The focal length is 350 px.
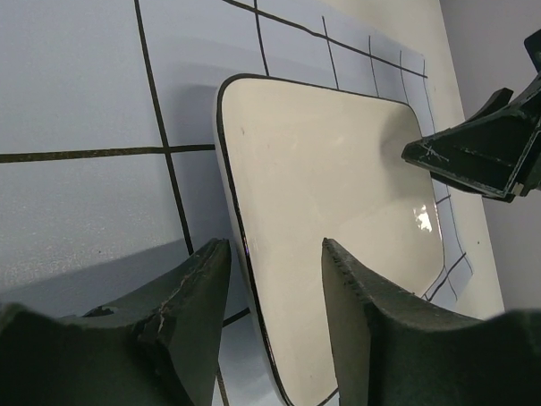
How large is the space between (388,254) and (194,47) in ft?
0.66

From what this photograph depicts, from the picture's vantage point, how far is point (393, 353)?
0.06m

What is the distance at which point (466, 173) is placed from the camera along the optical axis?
0.887ft

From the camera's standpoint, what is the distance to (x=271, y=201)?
18.0 centimetres

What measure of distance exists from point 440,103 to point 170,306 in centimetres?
54.4

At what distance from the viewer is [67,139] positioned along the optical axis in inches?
4.84

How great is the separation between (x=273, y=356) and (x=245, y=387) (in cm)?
3.4

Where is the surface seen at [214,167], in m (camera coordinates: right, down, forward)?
(-0.027, -0.017, 0.170)

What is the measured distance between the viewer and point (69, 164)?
0.12 metres

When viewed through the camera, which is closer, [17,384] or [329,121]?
[17,384]

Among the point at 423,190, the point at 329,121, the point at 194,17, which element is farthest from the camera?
the point at 423,190

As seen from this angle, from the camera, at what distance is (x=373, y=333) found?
68 mm

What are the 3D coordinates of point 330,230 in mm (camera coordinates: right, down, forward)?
(38, 17, 219)

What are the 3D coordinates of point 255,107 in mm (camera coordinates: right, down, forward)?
(-7, -46, 170)

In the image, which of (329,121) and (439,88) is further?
(439,88)

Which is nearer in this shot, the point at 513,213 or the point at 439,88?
the point at 439,88

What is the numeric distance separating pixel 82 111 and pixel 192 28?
7.6cm

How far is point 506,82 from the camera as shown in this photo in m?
0.62

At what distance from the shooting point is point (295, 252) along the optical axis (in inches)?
7.41

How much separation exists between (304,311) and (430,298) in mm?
218

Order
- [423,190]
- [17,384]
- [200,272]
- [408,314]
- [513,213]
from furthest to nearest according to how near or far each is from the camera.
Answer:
1. [513,213]
2. [423,190]
3. [200,272]
4. [408,314]
5. [17,384]

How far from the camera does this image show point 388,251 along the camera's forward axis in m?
0.27

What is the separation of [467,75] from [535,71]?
0.343 ft
